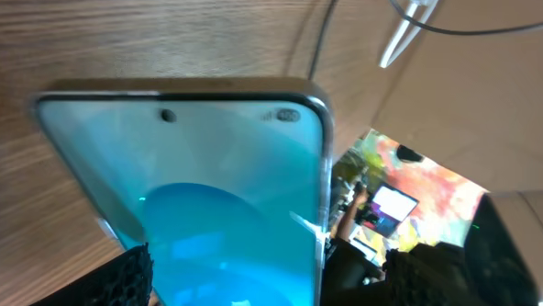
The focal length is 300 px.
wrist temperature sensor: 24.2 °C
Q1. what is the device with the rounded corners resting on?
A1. a brown wooden surface

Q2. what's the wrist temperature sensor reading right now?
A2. it's reading 24.2 °C.

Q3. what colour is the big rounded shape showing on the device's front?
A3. it's bright blue.

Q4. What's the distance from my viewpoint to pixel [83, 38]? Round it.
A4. About 0.09 m

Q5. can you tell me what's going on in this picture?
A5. a tilted close-up shows a device with a shiny blue front and rounded corners on a brown wood surface, with a cable behind it and a blurry, colourful background off to the right.

